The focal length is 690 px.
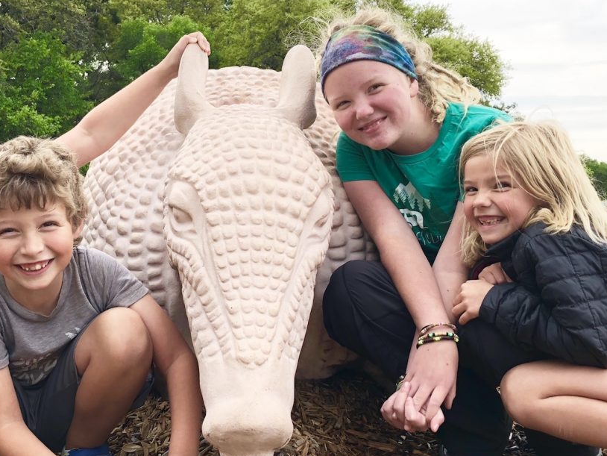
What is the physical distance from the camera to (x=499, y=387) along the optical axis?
2783mm

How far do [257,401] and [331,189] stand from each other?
0.91 meters

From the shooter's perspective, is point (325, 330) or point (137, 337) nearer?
point (137, 337)

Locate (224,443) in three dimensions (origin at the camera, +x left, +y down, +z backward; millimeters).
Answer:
(237, 641, -2027)

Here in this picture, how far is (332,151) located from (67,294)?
139 centimetres

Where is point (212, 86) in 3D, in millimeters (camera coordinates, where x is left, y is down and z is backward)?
(439, -684, -3294)

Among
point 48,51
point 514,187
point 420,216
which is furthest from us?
point 48,51

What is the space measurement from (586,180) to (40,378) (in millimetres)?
2198

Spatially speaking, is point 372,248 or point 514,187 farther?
point 372,248

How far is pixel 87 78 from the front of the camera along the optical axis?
1065 inches

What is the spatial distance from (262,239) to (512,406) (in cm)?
110

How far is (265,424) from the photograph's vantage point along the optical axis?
1971 millimetres

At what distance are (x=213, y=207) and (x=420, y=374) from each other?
38.5 inches

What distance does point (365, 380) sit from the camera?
3477 millimetres

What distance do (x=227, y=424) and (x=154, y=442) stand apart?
1080mm

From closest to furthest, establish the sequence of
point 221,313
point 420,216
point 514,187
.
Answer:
point 221,313, point 514,187, point 420,216

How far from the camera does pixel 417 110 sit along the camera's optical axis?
2.99 meters

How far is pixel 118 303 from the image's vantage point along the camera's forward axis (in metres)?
2.57

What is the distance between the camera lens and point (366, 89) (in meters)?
2.79

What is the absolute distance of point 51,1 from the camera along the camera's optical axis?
25177 mm

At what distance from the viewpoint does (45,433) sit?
257 cm

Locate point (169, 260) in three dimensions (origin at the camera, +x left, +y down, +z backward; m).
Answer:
(0.51, 0.12, -2.59)

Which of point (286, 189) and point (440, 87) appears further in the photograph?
point (440, 87)
